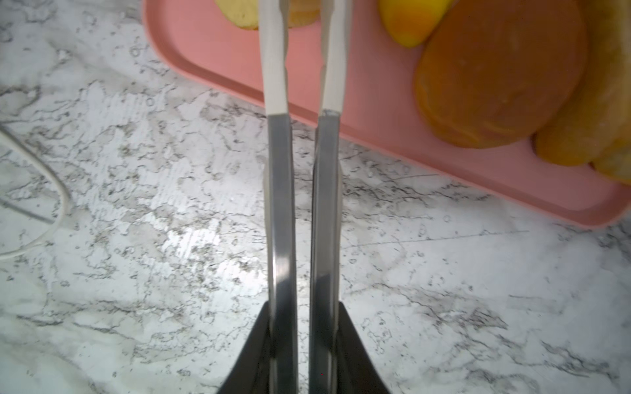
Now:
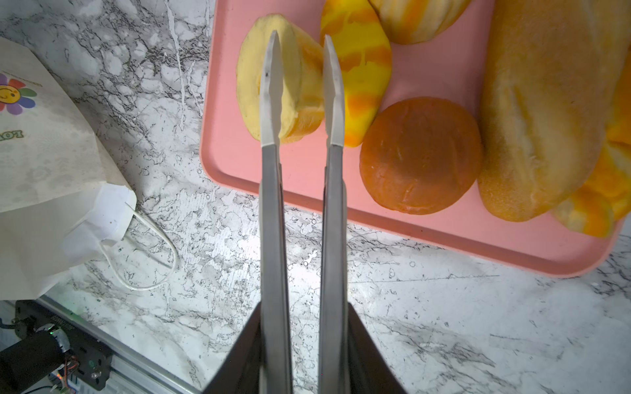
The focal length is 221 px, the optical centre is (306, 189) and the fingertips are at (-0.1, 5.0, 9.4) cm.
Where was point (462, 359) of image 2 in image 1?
[479, 326]
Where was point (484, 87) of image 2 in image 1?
out of view
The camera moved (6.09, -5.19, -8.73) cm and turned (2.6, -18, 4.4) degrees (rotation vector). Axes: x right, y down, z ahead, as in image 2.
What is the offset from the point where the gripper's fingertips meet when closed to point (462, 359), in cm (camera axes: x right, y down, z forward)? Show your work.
In image 1: (479, 326)
Lens distortion: small
With the camera's turn undone = (479, 326) rotated by (-2.6, 18, -4.4) degrees = (665, 381)
Parallax in x = 665 − 462 = 203 px
Pixels from centre = 665 − 306 = 359 px
Depth = (focal length × move right − pixels from centre × move ahead) ÷ parallax = (221 × 6.09 − 359 × (-8.73)) ÷ 203 = (1345.89 − (-3134.07)) ÷ 203 = 4479.96 ÷ 203 = 22.1 cm
Right of the camera ≈ 15.7 cm
Down from the camera ≈ 16.0 cm
From the fingertips = (right, down, depth) − fingertips = (15.7, 16.0, 22.1) − (-0.1, 5.0, 9.4) = (15.8, 11.0, 12.7) cm
If I closed now, would that point be between the fingertips? no
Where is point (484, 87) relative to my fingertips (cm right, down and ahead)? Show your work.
In image 1: out of view, so can't triangulate
Depth by eye ≈ 16.8 cm
Right of the camera ≈ 13.7 cm
Down from the camera ≈ -7.3 cm
From the fingertips = (right, down, depth) − fingertips = (13.7, -7.3, 16.8) − (-0.1, 5.0, 9.4) = (13.8, -12.3, 7.4) cm
If I closed now, would that point be between the fingertips? no
